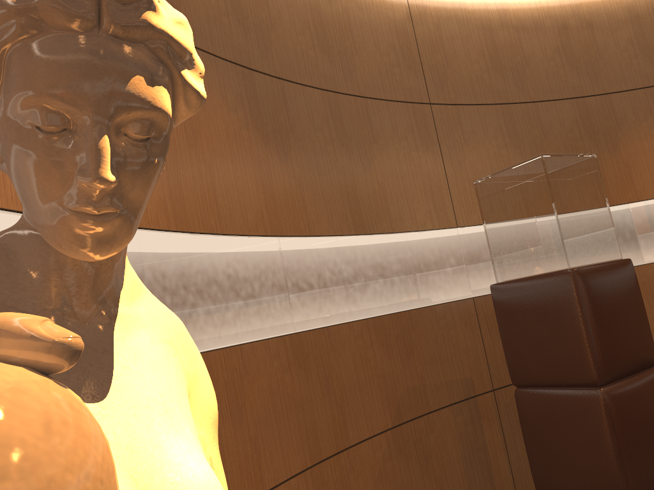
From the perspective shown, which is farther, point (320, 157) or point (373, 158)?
point (373, 158)

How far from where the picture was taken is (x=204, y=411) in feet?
2.06

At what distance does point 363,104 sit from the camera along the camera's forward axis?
3.00 metres

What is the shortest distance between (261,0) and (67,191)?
96.3 inches

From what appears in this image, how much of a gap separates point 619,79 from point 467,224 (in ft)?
5.25

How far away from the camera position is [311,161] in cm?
264

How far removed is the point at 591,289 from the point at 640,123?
200 cm

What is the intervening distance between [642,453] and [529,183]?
119cm

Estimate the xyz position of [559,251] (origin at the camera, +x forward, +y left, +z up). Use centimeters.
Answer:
(238, -98, -3)

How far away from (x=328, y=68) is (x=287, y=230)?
98cm

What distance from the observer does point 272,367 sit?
7.01ft

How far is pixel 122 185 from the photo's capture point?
0.46m

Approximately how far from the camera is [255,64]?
248 cm

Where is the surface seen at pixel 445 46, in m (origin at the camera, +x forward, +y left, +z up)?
(3.46, -0.72, 1.21)

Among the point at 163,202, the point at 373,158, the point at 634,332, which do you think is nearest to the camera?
the point at 163,202

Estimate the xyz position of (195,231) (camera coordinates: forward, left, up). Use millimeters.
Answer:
(1952, 452, 47)

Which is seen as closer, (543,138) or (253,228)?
(253,228)

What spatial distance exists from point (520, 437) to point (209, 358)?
6.68ft

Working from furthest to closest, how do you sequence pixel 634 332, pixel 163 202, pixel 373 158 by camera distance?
pixel 373 158 → pixel 634 332 → pixel 163 202

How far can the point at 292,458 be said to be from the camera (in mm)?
2113

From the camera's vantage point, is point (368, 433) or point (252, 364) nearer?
point (252, 364)

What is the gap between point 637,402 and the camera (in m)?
2.32

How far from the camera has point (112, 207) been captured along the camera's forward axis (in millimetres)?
454
